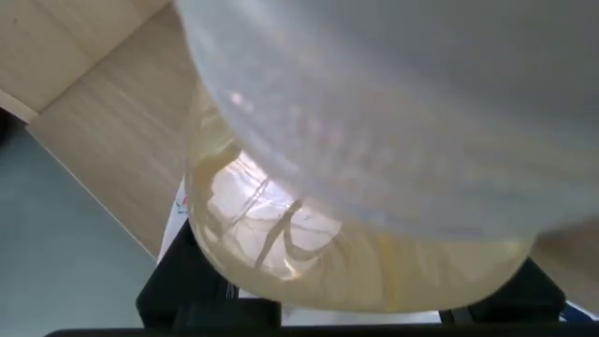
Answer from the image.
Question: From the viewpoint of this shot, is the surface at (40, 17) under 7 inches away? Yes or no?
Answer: no

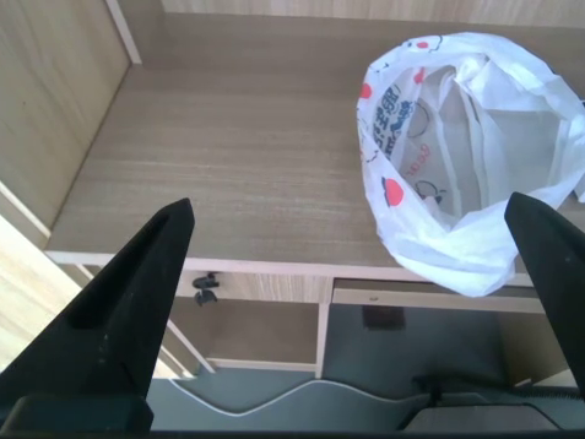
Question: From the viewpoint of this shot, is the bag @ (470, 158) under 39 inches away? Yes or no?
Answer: yes

